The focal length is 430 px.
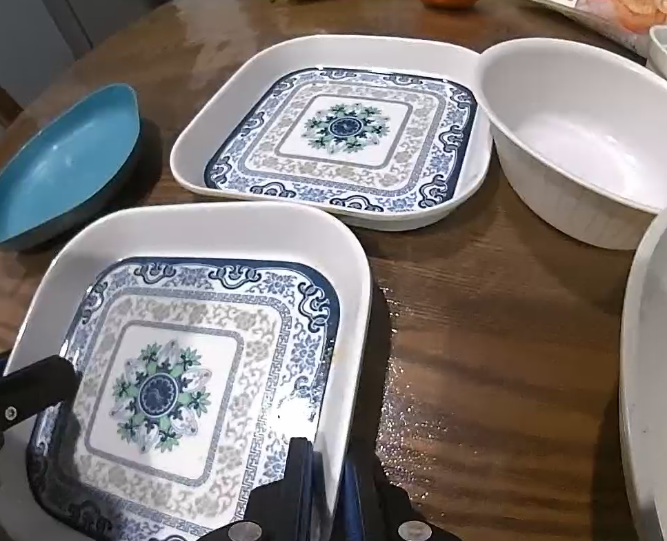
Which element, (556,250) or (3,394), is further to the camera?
(556,250)

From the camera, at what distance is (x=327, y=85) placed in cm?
23.7

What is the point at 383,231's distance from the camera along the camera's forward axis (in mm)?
171

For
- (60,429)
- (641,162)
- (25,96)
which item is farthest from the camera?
(25,96)

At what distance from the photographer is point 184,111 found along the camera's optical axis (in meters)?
0.260

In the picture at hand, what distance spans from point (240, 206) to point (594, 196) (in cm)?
12.6

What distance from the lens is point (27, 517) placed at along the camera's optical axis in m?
0.110

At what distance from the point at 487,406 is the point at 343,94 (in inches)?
7.15

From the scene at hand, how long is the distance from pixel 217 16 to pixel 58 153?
224 mm

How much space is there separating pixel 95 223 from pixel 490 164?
183 mm

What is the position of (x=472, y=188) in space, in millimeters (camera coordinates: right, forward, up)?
(55, 162, 34)

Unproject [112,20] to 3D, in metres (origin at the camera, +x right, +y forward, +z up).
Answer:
(-0.619, 0.961, 0.759)

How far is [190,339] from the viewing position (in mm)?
152

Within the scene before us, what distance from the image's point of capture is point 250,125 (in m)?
0.226

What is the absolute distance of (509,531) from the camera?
10.1cm

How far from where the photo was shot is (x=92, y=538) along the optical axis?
11.2cm

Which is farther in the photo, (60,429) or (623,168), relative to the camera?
(623,168)

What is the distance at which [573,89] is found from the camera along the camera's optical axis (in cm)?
17.4

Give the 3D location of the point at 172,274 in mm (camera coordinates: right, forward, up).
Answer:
(-68, 171, 0)

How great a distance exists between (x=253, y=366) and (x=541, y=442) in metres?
0.100

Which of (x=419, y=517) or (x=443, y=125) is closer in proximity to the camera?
(x=419, y=517)

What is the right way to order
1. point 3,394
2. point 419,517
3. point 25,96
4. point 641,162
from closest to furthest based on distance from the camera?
point 419,517, point 3,394, point 641,162, point 25,96

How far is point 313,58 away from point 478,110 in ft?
0.365
